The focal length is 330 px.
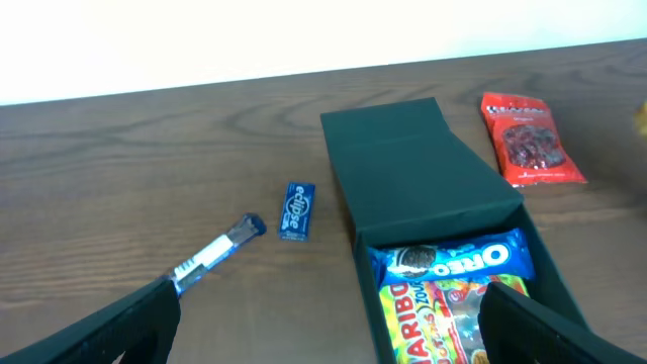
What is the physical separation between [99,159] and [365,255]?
439 millimetres

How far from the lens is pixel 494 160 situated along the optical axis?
19.77 inches

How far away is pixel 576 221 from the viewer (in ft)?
1.48

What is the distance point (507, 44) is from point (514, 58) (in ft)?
0.13

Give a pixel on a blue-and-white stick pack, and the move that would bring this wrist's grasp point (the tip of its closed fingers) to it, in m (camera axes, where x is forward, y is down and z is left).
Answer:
(217, 253), offset (0.309, 0.054, 0.133)

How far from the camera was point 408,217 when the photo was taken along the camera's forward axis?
0.37 metres

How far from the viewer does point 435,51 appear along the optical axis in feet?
2.04

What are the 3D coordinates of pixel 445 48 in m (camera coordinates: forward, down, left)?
(0.620, -0.255, -0.225)

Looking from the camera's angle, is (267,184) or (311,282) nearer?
(311,282)

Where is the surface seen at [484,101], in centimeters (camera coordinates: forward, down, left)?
(53.4, -13.2, -25.8)

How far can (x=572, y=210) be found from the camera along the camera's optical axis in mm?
459

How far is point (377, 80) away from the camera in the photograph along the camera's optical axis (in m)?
0.59

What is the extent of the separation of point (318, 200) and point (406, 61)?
34.4 cm

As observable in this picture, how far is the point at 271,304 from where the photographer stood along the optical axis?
39.9 centimetres

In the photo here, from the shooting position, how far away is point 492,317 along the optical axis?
0.09m

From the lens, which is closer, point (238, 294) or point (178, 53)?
point (238, 294)

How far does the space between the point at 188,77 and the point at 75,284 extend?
370 mm

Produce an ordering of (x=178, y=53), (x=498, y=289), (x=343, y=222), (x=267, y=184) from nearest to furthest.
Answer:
(x=498, y=289), (x=343, y=222), (x=267, y=184), (x=178, y=53)
